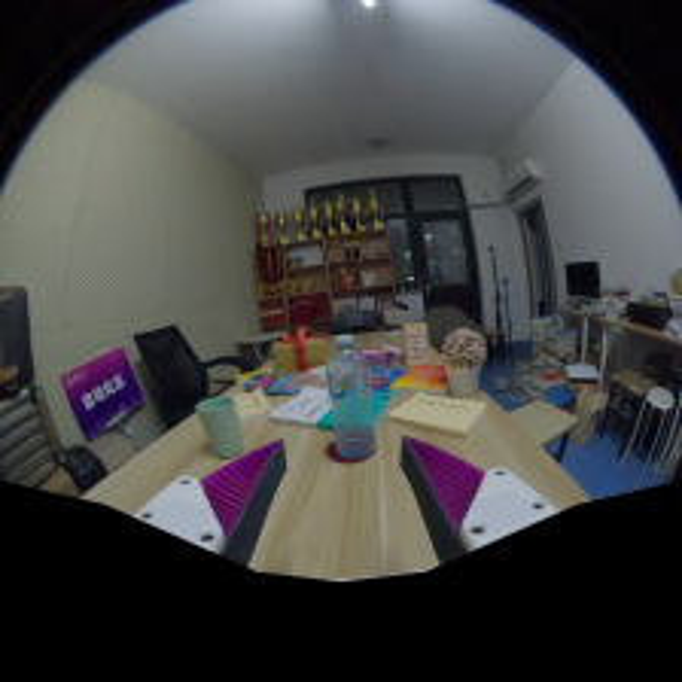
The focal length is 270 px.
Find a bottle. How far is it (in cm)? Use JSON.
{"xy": [348, 376], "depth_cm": 40.4}
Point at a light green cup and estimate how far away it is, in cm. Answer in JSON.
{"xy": [217, 418], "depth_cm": 43.8}
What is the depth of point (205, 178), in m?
2.15
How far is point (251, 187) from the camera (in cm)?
314.8
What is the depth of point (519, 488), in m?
0.07
